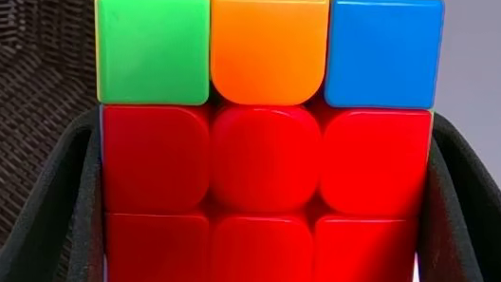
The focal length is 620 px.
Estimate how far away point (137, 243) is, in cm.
11.9
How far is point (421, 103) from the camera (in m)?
0.111
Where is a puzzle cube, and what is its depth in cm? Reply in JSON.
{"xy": [265, 161], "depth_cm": 11.5}
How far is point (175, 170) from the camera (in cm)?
11.5
